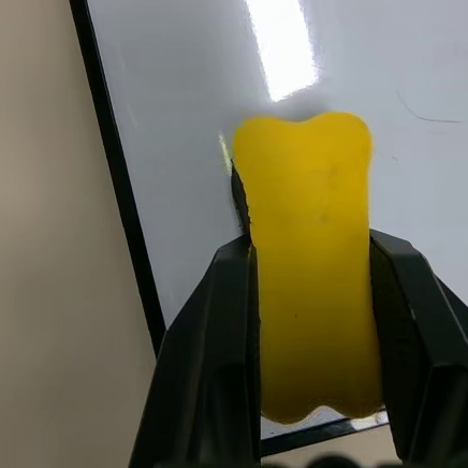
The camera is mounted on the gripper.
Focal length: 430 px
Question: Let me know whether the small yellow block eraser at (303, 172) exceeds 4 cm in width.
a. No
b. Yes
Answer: a

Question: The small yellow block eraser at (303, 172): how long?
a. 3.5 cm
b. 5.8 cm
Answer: b

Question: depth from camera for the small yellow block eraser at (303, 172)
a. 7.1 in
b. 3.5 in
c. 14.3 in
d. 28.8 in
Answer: b

